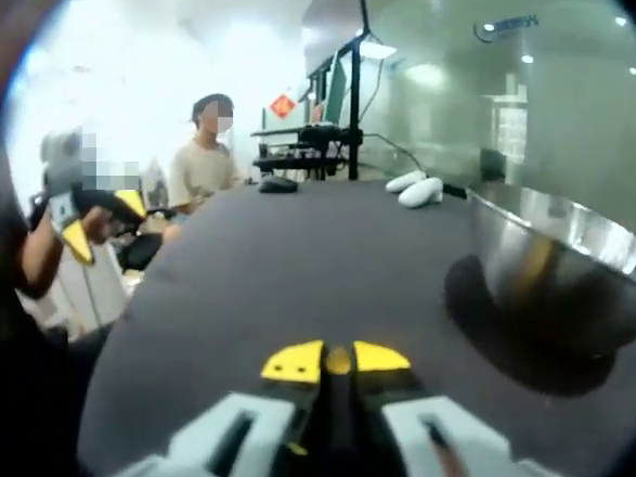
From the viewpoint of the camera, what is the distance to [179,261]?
0.223 m

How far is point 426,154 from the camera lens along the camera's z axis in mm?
756

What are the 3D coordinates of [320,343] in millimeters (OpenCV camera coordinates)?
(0, 55, 112)

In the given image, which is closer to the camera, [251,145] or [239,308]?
[239,308]

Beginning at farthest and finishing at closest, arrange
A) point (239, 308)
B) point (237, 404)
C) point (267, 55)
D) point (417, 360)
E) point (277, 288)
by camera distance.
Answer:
point (267, 55)
point (277, 288)
point (239, 308)
point (417, 360)
point (237, 404)

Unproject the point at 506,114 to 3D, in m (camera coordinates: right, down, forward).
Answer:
(0.471, -0.322, 0.364)

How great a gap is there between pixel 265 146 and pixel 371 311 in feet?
5.906

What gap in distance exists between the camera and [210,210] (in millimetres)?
401

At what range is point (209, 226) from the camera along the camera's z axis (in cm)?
32.4

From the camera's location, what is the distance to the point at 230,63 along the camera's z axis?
280.2 cm

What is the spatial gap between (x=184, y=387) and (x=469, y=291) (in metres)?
0.224

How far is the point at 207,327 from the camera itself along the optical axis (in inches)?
5.48

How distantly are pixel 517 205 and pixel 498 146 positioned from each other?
1.460 ft

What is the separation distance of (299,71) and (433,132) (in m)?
3.435

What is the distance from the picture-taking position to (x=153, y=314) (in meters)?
0.143

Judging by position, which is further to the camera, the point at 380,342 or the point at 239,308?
the point at 239,308

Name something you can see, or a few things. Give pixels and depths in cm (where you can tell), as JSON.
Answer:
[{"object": "stainless steel bowl", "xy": [568, 269]}, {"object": "seated person", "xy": [205, 160]}, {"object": "dark table", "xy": [308, 269], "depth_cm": 21.1}, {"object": "QQ candy", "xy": [337, 358], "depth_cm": 11.7}]

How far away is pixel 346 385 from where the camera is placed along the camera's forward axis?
101 millimetres
